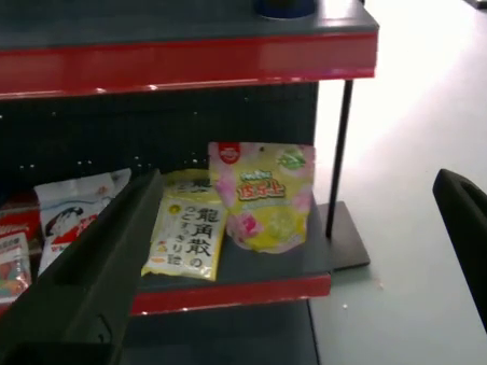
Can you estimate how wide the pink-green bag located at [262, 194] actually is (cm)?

approximately 15.1 cm

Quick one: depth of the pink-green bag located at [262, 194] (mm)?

approximately 586 mm

